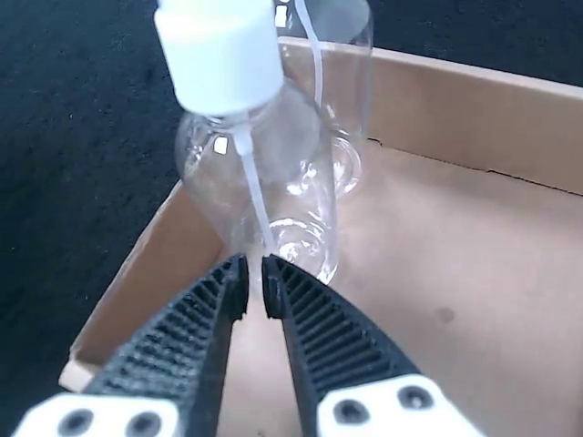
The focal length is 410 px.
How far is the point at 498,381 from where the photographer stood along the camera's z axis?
0.15 metres

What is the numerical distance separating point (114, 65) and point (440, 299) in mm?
235

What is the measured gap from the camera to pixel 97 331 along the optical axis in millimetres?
124

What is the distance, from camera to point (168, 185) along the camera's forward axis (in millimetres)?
211

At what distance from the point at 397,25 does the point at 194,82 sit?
19.3cm

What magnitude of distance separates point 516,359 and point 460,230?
0.05 m

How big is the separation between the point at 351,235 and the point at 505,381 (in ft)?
0.26

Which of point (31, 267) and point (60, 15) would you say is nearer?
point (31, 267)

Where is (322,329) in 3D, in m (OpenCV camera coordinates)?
(0.008, 0.027, 0.097)

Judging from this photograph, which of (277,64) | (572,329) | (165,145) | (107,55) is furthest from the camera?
(107,55)

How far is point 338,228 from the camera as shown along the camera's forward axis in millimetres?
183

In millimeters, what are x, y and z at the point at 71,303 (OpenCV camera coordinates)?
(-97, 41, 188)

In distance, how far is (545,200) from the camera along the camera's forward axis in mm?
173

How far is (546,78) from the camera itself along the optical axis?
0.675 ft

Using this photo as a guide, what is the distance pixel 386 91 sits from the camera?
16.8 cm

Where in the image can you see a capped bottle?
[273, 164]

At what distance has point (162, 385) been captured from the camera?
8.1 cm

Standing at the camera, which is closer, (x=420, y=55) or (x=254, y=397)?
(x=254, y=397)
